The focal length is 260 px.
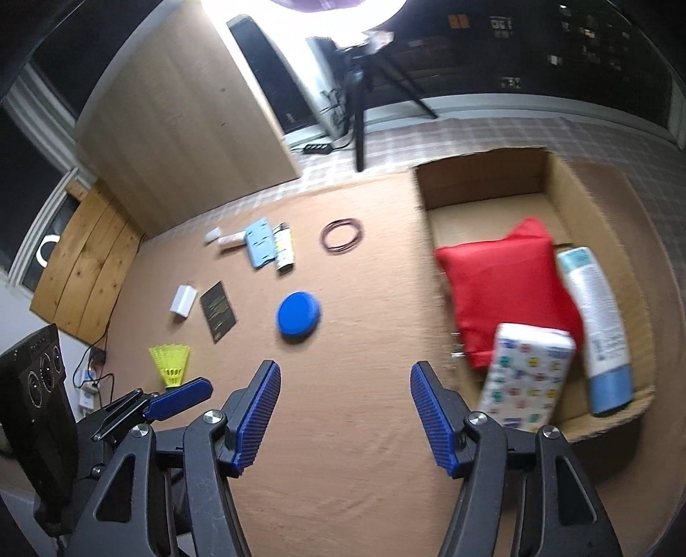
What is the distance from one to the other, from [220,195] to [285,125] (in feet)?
0.671

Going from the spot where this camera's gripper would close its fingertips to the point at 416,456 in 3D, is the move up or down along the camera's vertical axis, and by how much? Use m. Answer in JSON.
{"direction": "down", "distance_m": 0.092}

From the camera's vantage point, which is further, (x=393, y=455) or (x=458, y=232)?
(x=458, y=232)

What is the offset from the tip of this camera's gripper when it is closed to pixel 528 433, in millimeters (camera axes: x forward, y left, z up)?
(-62, -64, -12)

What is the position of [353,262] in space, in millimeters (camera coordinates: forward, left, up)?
(291, -11, 39)

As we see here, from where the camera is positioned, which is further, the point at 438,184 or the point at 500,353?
the point at 438,184

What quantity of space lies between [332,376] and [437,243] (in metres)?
0.168

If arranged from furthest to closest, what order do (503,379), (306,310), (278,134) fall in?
(278,134) → (306,310) → (503,379)

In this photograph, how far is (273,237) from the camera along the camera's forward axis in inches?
14.02

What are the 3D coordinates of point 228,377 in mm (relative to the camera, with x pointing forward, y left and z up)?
(289, 140, -96)

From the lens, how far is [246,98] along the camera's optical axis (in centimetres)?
30.2

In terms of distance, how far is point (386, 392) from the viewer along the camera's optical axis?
8.55 inches

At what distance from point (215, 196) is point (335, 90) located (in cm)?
31.9

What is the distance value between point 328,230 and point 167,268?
0.394 m

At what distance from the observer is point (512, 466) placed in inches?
2.39

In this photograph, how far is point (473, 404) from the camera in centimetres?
17.9

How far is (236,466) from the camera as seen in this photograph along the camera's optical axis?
0.198ft

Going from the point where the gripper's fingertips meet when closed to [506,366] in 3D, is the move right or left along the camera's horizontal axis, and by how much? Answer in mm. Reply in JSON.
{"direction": "right", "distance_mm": 100}

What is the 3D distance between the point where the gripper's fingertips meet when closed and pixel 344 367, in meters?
0.116

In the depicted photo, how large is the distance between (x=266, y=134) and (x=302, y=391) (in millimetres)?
382

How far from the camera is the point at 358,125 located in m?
0.322

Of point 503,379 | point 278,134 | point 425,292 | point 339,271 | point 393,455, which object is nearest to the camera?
point 503,379

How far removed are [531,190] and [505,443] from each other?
0.291 meters

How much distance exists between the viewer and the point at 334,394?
0.768 feet

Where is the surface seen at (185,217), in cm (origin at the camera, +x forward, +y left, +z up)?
(54.0, 38.6, 19.7)

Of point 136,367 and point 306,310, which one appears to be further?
point 136,367

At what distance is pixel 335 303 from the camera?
27.6 cm
